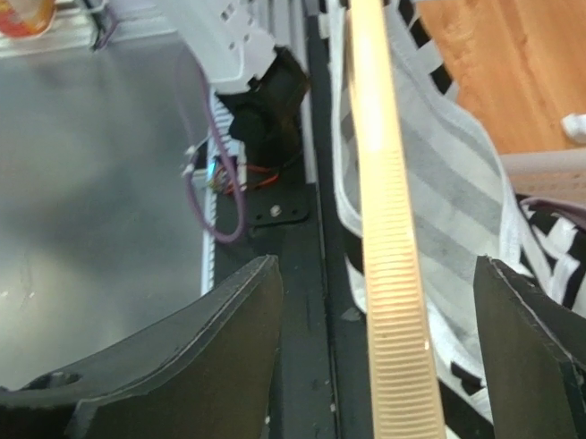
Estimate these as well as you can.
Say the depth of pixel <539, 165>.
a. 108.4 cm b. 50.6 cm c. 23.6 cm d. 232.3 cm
b. 50.6 cm
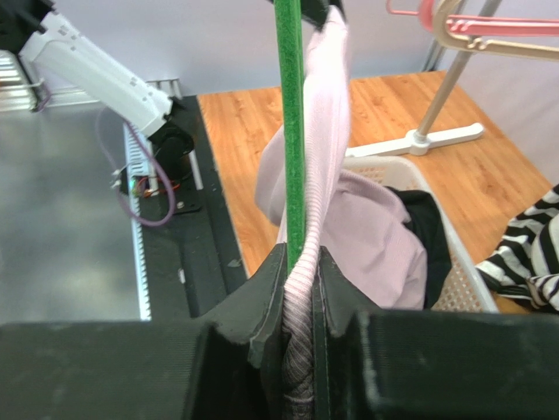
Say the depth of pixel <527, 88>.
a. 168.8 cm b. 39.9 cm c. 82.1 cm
c. 82.1 cm
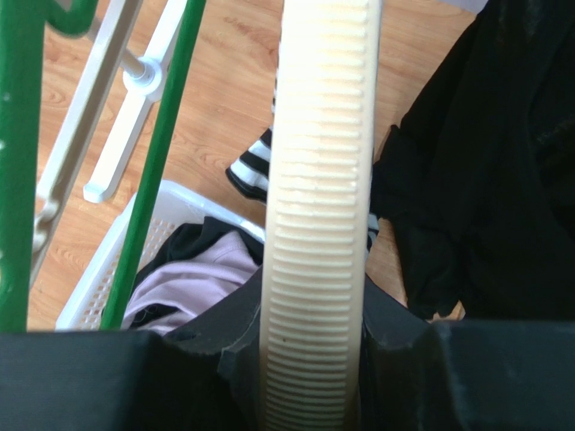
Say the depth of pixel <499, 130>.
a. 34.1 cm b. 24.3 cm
b. 24.3 cm
